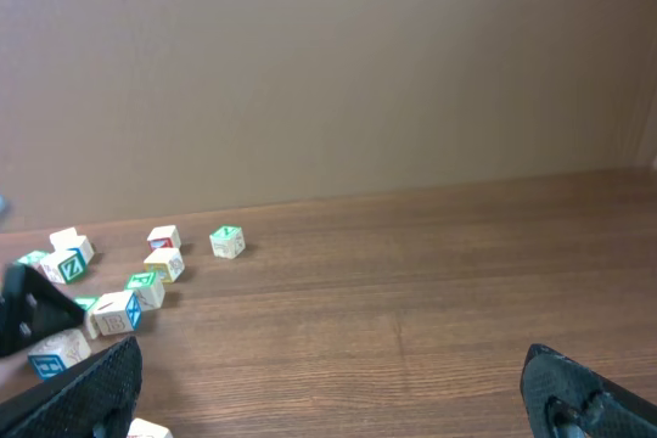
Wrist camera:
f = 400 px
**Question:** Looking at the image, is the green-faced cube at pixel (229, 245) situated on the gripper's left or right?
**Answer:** Should be left.

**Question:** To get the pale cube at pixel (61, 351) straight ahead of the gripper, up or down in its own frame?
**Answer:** The gripper should go down.

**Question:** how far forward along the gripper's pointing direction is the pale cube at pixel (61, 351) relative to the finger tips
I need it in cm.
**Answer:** 17.9 cm from the fingertips.

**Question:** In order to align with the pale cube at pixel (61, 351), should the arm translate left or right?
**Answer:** That's left.

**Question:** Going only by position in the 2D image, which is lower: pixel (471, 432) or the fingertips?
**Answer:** Pixel (471, 432) is lower in the 2D image.

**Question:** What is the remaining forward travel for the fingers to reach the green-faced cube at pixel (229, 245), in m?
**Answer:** About 0.357 m along the axis.

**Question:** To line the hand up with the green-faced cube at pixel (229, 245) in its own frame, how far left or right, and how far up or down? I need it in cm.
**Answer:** Shift 12.9 cm left and 16.2 cm down.

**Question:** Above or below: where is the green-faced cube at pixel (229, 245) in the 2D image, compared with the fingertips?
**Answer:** The green-faced cube at pixel (229, 245) appears above the fingertips in the 2D image.

